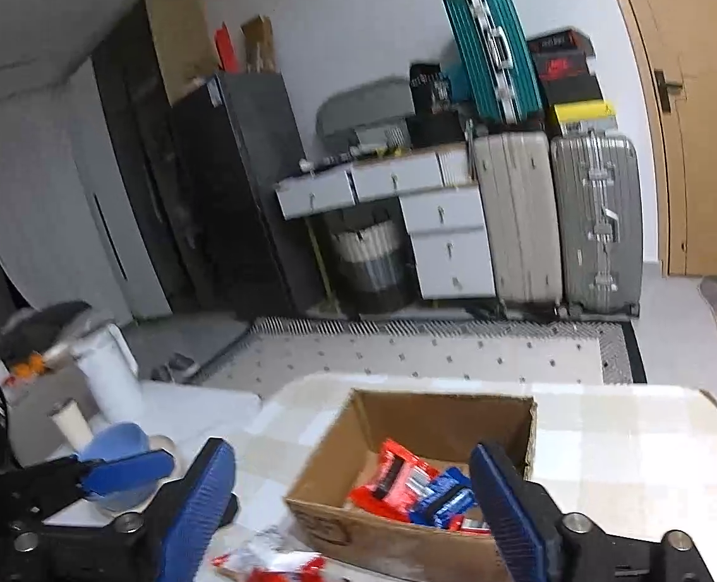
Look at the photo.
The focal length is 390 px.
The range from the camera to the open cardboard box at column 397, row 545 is 25 centimeters.
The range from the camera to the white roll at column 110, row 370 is 86 centimeters.
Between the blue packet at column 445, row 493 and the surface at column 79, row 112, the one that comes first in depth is the blue packet at column 445, row 493.
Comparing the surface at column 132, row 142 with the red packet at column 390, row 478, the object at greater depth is the surface at column 132, row 142.
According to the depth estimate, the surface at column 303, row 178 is 184 centimeters from the camera.
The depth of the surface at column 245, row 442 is 54 centimeters.
